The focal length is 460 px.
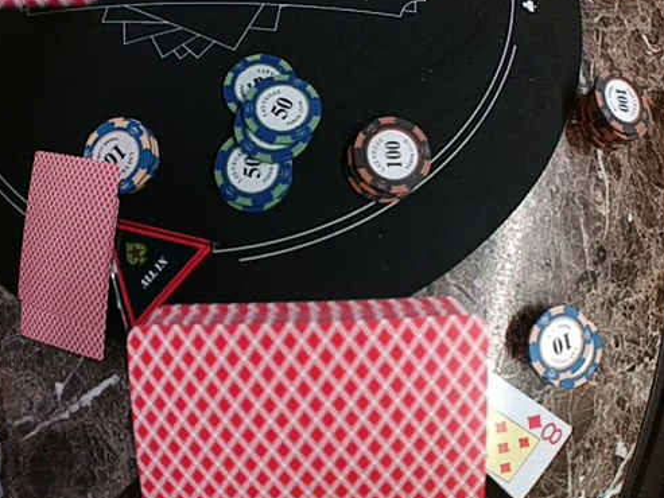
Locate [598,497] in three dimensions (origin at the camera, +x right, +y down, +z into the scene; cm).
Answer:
(17.3, 15.7, 23.3)

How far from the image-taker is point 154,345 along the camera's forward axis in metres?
0.074

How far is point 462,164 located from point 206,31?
162 millimetres

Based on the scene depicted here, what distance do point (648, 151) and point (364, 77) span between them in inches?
7.44

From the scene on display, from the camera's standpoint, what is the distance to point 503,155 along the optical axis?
24.0cm

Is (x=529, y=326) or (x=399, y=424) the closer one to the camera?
(x=399, y=424)

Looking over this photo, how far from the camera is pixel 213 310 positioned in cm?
8.1

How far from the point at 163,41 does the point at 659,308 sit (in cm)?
34.2

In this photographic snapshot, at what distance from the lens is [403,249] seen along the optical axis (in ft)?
0.770

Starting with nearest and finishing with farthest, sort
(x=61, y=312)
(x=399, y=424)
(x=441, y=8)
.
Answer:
1. (x=399, y=424)
2. (x=61, y=312)
3. (x=441, y=8)

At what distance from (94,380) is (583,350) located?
269 mm

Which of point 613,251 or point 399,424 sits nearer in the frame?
point 399,424

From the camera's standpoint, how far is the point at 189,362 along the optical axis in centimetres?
7.4

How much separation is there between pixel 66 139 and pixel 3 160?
0.049m

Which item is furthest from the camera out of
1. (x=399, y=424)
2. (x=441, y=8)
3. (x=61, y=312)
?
(x=441, y=8)

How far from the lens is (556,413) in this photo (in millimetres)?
235

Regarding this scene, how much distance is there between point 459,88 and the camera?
241 millimetres

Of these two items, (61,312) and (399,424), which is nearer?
(399,424)

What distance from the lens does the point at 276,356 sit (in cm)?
7.4

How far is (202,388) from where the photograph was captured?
0.240ft

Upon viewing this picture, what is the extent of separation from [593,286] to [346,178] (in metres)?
0.156

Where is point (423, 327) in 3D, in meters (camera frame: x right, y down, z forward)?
(0.015, 0.013, 0.074)

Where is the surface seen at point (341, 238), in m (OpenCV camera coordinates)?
(0.005, -0.005, 0.234)
